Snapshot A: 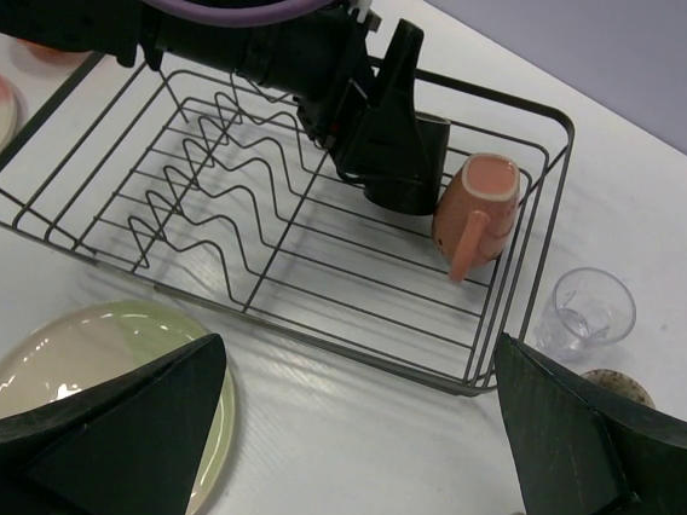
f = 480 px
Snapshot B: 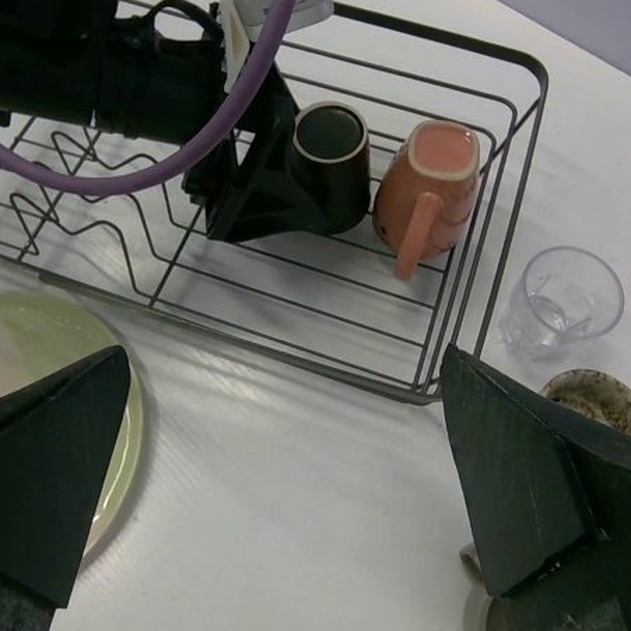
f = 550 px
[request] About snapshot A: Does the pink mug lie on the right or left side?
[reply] Right
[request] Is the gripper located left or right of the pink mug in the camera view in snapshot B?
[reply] Left
